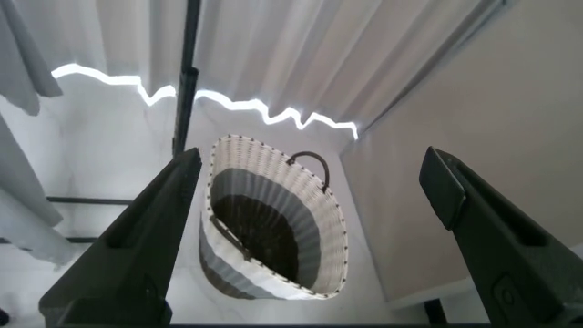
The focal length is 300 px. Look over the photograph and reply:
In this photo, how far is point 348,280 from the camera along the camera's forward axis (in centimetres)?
126.1

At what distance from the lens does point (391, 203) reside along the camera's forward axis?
130.4cm

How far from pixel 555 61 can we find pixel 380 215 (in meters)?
0.813

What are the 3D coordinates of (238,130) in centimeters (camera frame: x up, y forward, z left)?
(16.6, 145.7, 24.8)

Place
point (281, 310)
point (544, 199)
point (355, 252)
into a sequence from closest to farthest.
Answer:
1. point (544, 199)
2. point (281, 310)
3. point (355, 252)

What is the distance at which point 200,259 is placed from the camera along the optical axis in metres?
1.052

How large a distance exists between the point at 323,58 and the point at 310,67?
0.076 meters

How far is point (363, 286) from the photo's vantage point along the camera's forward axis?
1.271 metres

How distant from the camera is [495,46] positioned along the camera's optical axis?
1.019 meters

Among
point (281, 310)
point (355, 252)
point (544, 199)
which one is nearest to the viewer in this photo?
point (544, 199)

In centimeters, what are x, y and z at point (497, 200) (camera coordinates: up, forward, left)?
(-1.7, 13.7, -9.8)

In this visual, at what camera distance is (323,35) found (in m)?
1.210

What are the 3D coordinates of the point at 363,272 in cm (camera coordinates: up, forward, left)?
(-48.2, 130.5, -33.5)

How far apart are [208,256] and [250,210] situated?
0.960ft

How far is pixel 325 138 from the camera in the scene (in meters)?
1.657

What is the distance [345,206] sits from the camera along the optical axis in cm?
147.0

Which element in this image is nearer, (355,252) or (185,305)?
(185,305)

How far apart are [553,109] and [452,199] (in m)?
0.997

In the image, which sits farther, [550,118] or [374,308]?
[374,308]

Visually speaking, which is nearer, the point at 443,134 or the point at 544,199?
the point at 544,199

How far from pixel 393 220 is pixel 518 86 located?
667 millimetres

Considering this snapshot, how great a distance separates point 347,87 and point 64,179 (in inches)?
49.73

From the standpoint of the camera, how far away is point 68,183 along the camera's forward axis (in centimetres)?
104.8
